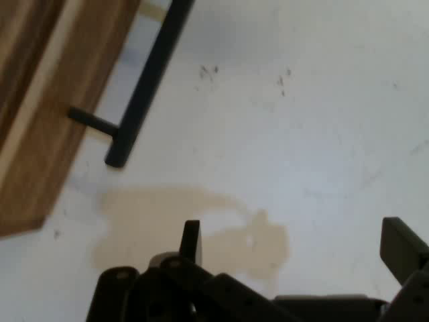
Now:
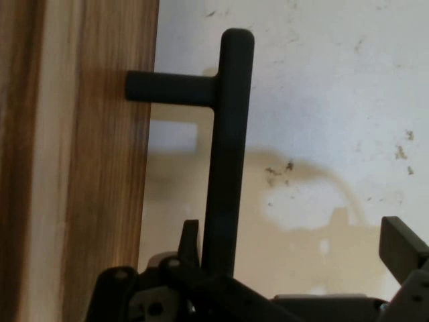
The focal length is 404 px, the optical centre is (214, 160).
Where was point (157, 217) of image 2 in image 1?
[126, 78]
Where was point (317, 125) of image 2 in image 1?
[240, 53]
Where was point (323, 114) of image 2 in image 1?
[245, 48]
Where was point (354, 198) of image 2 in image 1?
[248, 103]
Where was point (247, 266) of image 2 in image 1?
[171, 124]
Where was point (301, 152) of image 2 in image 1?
[225, 66]
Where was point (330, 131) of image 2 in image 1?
[246, 59]
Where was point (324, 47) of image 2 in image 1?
[257, 10]
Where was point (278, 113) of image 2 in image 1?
[219, 39]
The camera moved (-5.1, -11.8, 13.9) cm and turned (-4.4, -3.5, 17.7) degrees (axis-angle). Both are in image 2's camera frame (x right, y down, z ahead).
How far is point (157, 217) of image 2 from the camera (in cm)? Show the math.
Same point in image 1: (126, 78)
Lens distortion: small
Without the rotation = (126, 78) rotated by (4.4, 3.5, -17.7) degrees = (125, 74)
Parallax in y = 74 − 217 = -143 px
Pixels from centre = 74 − 160 = -86 px
Depth = (focal length × move down − pixels from centre × move ahead) ÷ parallax = (404 × (-11.8) − (-86) × 13.9) ÷ (-143) = (-4767.2 − (-1195.4)) ÷ (-143) = -3571.8 ÷ (-143) = 25.0 cm
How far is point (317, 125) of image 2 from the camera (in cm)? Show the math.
Same point in image 1: (240, 53)
Lens distortion: small
Without the rotation = (240, 53) rotated by (4.4, 3.5, -17.7) degrees = (226, 12)
Parallax in y = 12 − 125 = -113 px
Pixels from centre = 12 − 160 = -148 px
Depth = (focal length × move down − pixels from centre × move ahead) ÷ parallax = (404 × (-11.8) − (-148) × 13.9) ÷ (-113) = (-4767.2 − (-2057.2)) ÷ (-113) = -2710 ÷ (-113) = 24.0 cm
